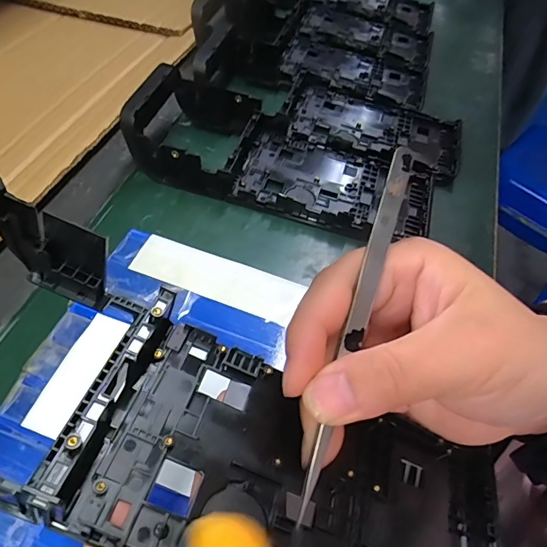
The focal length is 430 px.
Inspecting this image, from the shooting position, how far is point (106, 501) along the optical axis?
0.124 metres

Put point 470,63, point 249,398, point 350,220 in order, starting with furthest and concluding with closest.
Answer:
point 470,63 → point 350,220 → point 249,398

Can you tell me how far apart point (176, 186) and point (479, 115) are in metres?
0.291

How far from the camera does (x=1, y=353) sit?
0.229 metres

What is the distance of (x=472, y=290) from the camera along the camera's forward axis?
0.481ft

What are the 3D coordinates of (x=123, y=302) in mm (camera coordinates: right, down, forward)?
(-57, 11, 166)

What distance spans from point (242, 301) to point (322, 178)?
12.3cm

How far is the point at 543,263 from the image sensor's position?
1244 mm

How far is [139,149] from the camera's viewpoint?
0.291 meters

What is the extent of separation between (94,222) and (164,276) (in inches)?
2.83

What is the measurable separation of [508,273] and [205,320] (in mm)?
1234

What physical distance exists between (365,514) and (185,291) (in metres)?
0.151

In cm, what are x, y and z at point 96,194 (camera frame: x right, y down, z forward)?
(-12.3, -5.5, 30.1)

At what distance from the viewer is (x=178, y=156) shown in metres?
0.290

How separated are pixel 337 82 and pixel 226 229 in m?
0.200

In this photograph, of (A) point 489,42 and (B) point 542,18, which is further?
(B) point 542,18

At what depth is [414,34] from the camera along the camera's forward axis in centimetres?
46.7

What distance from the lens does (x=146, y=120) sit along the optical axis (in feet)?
0.938

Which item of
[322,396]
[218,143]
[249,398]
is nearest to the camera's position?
[322,396]

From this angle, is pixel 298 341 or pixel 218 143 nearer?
pixel 298 341

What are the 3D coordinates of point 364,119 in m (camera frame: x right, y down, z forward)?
(0.077, -0.129, 0.364)

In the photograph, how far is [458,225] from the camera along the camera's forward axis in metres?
0.322
